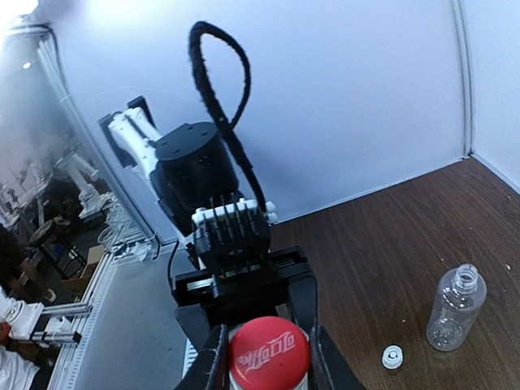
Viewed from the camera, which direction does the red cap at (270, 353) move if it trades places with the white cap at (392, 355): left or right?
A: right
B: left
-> A
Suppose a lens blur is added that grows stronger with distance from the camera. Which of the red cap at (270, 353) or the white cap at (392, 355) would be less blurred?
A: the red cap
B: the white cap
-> A
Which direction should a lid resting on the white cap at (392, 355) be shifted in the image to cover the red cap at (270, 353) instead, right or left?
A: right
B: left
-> B
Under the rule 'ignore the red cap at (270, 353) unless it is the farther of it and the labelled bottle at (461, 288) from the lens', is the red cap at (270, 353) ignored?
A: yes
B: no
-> A
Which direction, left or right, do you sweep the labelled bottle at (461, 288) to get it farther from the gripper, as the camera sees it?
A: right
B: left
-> A
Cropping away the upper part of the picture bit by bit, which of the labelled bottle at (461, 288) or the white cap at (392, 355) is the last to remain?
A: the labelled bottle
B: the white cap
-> B
